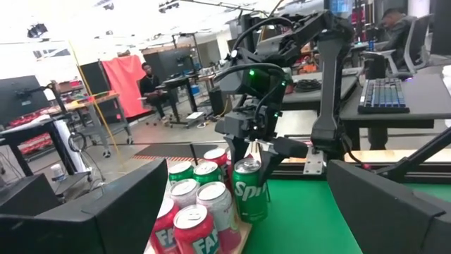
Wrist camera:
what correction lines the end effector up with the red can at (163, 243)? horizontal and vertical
left 4.6 inches / down 9.9 inches

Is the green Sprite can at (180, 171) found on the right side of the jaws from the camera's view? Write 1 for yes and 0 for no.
0

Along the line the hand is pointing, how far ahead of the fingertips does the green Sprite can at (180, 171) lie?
13.8 inches

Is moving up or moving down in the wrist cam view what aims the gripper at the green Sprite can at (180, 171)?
down

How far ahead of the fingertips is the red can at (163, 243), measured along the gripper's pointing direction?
7.6 inches

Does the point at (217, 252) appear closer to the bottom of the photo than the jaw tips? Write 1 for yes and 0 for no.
1

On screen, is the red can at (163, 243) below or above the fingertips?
below

